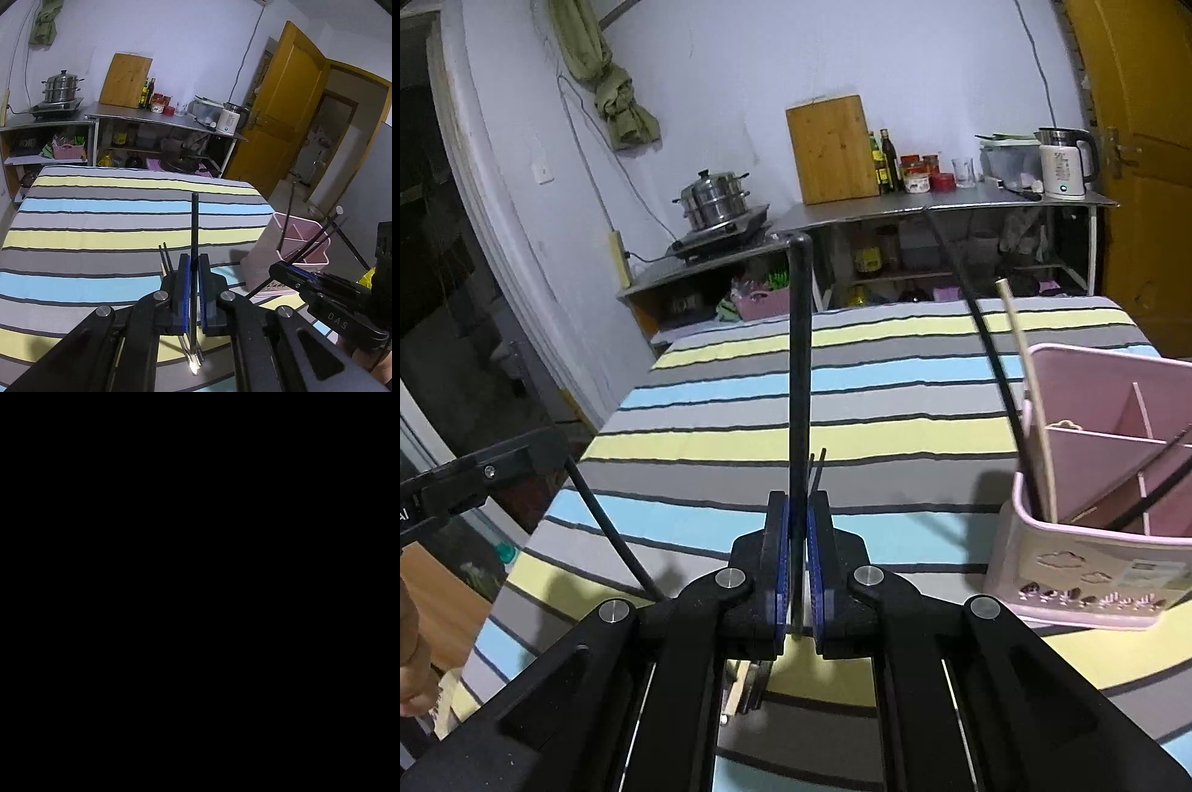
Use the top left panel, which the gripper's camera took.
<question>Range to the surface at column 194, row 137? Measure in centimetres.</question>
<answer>About 153 centimetres.</answer>
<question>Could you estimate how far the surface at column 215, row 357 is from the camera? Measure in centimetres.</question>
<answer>I'd estimate 20 centimetres.</answer>
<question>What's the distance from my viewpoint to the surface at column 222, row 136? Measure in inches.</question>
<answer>I'd say 66 inches.</answer>
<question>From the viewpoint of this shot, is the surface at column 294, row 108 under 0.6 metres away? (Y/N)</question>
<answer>N</answer>
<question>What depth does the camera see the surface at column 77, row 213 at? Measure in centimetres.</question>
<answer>The depth is 34 centimetres.</answer>
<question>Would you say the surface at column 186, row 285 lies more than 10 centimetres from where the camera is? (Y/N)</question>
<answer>N</answer>
